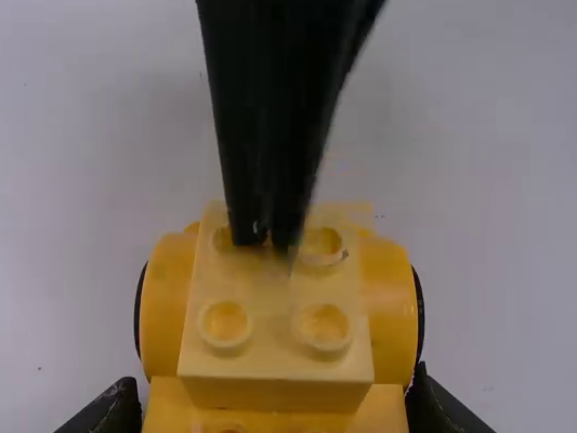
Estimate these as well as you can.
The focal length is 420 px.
[request] What would it take, sideways and vertically, for the arm to point at the pale-yellow four-stud plastic block at pixel (275, 358)? A rough figure will do.
[reply] 0 centimeters to the right, 3 centimeters up
